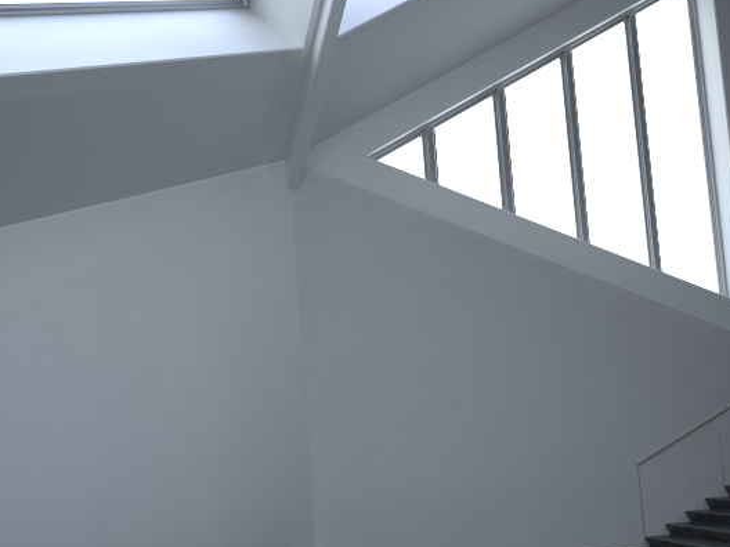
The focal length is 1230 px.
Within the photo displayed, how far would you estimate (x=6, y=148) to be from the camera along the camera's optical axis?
477 inches

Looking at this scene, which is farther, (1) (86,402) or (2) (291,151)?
(2) (291,151)

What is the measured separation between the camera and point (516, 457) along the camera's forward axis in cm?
1831

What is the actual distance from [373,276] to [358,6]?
3.90 m

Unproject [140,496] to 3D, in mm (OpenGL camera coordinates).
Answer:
(-2577, -2562, -13925)

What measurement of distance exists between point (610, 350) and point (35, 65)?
10600mm

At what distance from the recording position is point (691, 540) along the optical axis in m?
17.3

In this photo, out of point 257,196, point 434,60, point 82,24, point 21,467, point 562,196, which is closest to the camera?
point 21,467

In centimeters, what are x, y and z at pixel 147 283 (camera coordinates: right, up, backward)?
(-261, -13, -1460)

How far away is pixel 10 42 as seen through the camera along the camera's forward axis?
12056 mm

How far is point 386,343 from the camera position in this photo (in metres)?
18.0

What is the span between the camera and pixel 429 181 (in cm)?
1864

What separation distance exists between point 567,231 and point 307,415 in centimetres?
553

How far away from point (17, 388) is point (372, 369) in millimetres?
6504

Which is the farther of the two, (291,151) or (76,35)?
(291,151)

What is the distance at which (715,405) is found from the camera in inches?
771

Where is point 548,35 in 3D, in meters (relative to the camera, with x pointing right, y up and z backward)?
(2.92, 3.80, -19.77)

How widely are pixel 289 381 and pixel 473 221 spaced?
3927mm

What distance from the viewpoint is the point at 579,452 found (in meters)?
18.7

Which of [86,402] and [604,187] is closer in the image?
[86,402]

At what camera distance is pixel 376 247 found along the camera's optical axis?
59.6 ft

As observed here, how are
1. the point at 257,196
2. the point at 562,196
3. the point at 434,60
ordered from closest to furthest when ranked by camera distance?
the point at 257,196, the point at 434,60, the point at 562,196

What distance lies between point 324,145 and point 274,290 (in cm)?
249
